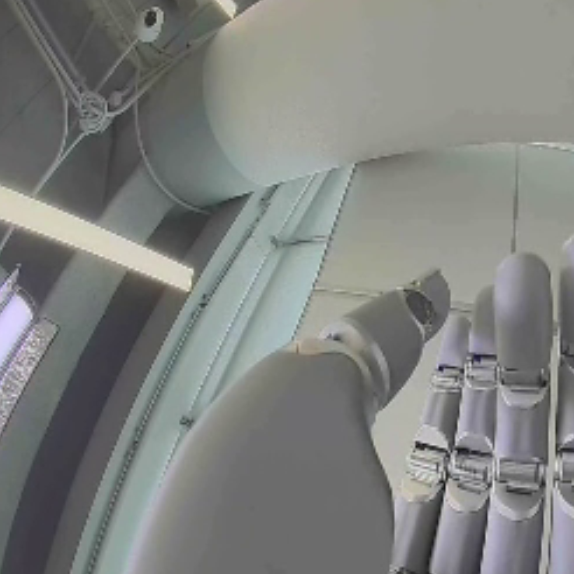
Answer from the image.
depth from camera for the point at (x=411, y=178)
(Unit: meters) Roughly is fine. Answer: 1.8 m
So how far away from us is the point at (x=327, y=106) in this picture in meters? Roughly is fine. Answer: 1.3 m
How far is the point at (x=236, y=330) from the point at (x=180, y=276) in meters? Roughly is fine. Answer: 0.5 m
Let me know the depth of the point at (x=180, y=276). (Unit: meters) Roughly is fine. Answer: 1.6 m
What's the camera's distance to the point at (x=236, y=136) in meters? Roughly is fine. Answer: 1.6 m
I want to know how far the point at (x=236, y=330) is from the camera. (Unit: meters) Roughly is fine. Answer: 2.0 m
